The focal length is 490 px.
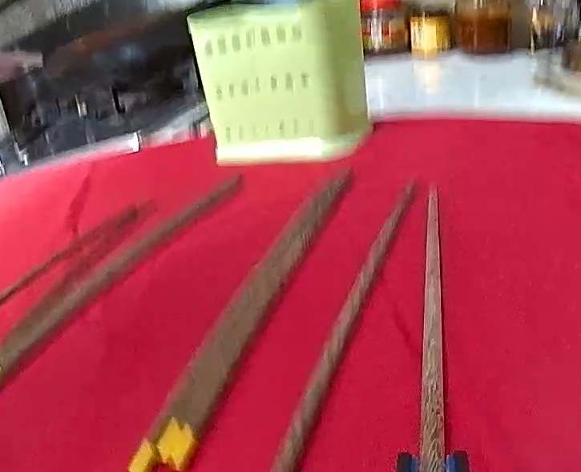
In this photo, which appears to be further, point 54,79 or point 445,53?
point 445,53

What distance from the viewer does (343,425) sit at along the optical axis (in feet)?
0.570

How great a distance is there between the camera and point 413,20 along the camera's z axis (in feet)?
2.565

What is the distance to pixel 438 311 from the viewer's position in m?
0.211

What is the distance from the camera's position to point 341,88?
0.404 meters

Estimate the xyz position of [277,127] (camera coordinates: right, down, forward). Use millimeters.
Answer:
(-15, -96, 431)

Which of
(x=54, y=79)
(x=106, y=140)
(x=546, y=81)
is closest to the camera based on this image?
(x=546, y=81)

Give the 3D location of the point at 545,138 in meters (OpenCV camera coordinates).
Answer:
(0.209, -0.093, 0.378)

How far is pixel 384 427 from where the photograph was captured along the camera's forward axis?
0.552 feet

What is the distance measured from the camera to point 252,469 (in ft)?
0.546

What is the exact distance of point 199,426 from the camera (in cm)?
18.5

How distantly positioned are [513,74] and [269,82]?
392mm

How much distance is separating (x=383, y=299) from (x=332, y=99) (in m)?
0.222

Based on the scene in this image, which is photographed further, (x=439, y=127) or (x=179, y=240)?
(x=439, y=127)

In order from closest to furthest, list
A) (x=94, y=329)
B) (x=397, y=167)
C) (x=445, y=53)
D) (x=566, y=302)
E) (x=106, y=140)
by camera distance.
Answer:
(x=566, y=302), (x=94, y=329), (x=397, y=167), (x=106, y=140), (x=445, y=53)

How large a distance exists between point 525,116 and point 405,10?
44.6cm

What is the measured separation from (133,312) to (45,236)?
21.9 centimetres

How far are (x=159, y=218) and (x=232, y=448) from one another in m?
0.244

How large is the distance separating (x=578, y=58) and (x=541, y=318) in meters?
0.504

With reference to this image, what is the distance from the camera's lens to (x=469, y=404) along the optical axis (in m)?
0.167

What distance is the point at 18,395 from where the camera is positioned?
242mm

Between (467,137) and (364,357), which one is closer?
(364,357)

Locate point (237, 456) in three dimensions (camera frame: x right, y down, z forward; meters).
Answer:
(-0.023, 0.081, 0.174)
